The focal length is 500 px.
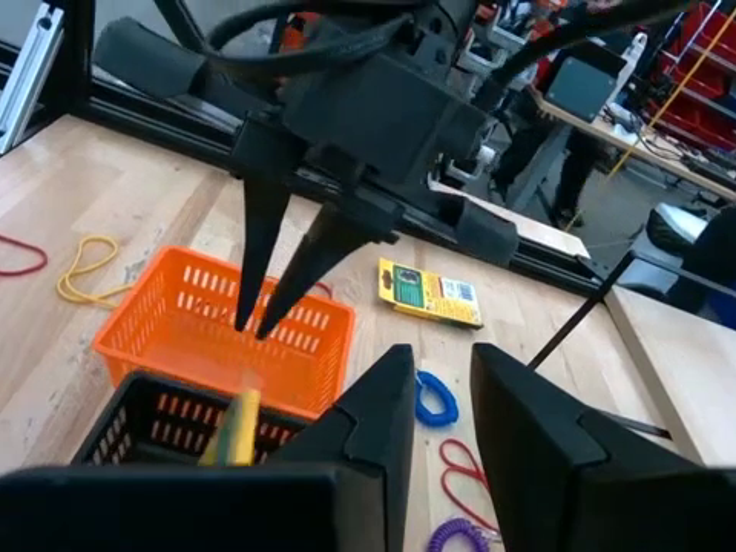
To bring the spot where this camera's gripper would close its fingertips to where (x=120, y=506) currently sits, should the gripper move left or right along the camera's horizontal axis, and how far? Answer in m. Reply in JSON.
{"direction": "left", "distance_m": 0.033}

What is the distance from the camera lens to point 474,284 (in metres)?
0.610

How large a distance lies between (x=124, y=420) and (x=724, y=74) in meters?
4.794

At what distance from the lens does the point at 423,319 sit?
20.57 inches

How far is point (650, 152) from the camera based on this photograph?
7.067ft

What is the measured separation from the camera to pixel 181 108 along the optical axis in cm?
62.1

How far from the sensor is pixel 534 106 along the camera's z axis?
82.68 inches

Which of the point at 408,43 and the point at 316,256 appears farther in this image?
the point at 316,256

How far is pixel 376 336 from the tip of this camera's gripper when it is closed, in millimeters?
369

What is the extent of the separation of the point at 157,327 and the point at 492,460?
1.136 ft

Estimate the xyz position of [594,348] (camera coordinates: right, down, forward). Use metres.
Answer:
(0.282, 0.091, 0.601)

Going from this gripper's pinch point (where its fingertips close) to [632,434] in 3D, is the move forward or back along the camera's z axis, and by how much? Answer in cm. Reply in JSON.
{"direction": "back", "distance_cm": 4.5}

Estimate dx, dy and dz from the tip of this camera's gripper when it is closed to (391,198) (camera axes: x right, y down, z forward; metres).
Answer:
(-0.005, -0.053, 0.108)

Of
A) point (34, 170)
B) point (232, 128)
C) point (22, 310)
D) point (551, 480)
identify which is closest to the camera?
point (551, 480)

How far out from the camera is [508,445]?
7.8cm

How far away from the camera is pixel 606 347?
61.5 centimetres

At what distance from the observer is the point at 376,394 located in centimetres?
7.8

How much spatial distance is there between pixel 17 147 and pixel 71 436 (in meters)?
0.326

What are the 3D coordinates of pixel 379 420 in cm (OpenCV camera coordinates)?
(0.2, 2.0, 6.9)

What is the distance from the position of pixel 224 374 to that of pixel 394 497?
33.4 cm

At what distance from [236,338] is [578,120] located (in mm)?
2047

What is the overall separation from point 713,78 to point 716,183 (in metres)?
2.117

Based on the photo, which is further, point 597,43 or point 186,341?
point 597,43

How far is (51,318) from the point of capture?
1.192 ft

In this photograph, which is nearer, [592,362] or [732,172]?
[592,362]

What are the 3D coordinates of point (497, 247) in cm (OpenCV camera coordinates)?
(5.8, -1.3, 21.8)

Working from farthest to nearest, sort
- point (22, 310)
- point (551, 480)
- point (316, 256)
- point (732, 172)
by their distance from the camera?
point (732, 172) > point (22, 310) > point (316, 256) > point (551, 480)
